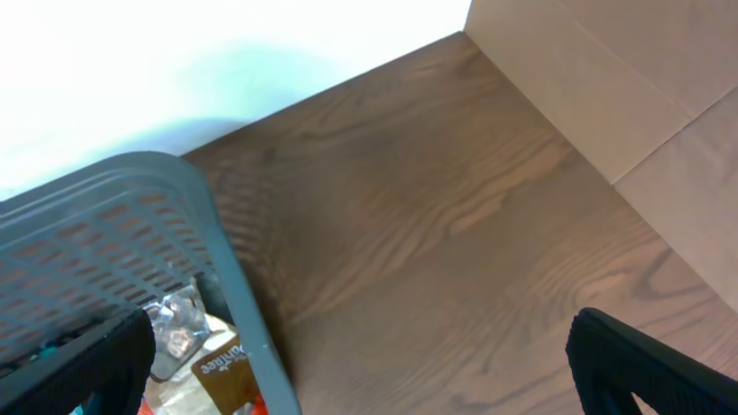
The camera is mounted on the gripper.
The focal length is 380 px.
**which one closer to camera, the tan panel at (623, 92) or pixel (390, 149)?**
The tan panel at (623, 92) is closest.

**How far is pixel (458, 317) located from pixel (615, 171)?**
That's roughly 34.3 centimetres.

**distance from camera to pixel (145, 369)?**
Depth: 8.9 centimetres.

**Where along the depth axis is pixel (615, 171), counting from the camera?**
Roughly 58.4 centimetres from the viewpoint.

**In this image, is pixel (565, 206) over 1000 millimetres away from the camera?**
No.

